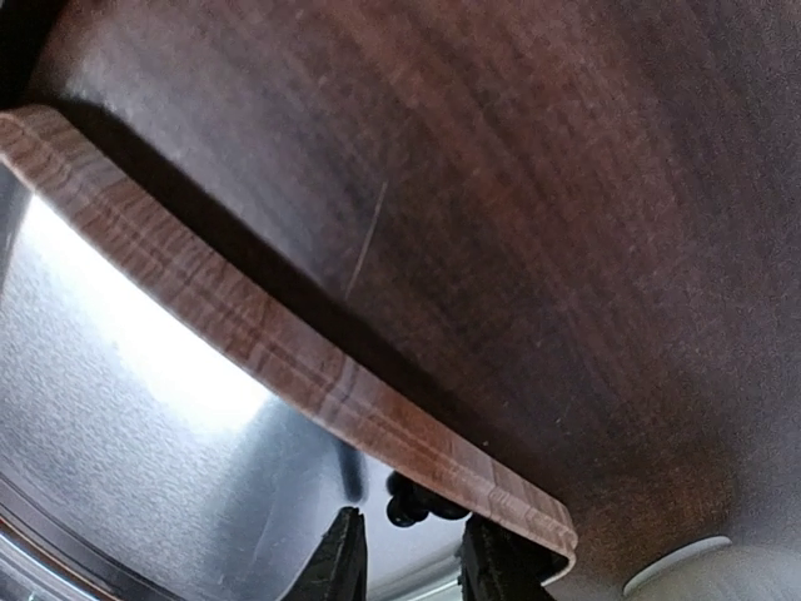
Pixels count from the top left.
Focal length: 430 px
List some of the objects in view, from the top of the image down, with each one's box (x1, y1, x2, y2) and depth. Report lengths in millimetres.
1. brown wooden strip: [0, 106, 577, 576]; 46 mm
2. silver metal panel: [0, 172, 462, 601]; 88 mm
3. black round knob: [385, 472, 413, 496]; 93 mm
4. black round knob: [414, 485, 469, 520]; 87 mm
5. black round knob: [387, 496, 429, 528]; 92 mm

